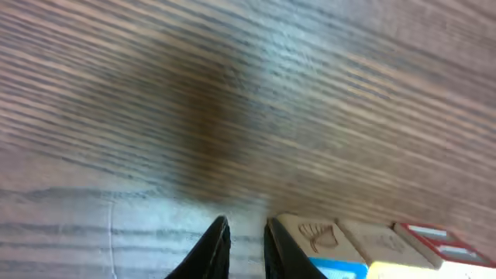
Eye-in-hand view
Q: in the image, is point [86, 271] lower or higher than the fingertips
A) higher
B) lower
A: B
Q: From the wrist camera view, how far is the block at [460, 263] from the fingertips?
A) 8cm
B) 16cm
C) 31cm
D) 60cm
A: A
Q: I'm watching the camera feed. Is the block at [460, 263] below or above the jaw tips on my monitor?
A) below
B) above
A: A
